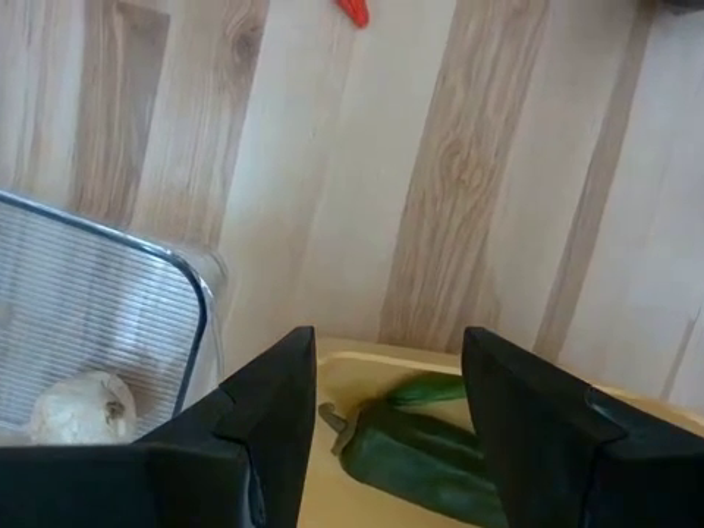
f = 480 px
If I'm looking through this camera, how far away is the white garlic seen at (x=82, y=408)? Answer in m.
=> The camera's distance to the white garlic seen at (x=82, y=408) comes out to 0.207 metres.
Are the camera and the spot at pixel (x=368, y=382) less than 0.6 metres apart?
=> yes
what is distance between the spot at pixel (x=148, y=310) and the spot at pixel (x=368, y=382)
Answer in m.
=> The Euclidean distance from the spot at pixel (x=148, y=310) to the spot at pixel (x=368, y=382) measures 0.120 metres.
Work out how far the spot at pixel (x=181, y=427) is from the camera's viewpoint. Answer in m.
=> The spot at pixel (x=181, y=427) is at a depth of 0.063 metres.
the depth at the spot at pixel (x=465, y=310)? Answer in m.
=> Looking through the camera, the spot at pixel (x=465, y=310) is about 0.255 metres away.
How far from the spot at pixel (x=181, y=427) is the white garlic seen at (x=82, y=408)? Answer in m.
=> A string stretched from the white garlic seen at (x=82, y=408) to the spot at pixel (x=181, y=427) would measure 0.179 metres.
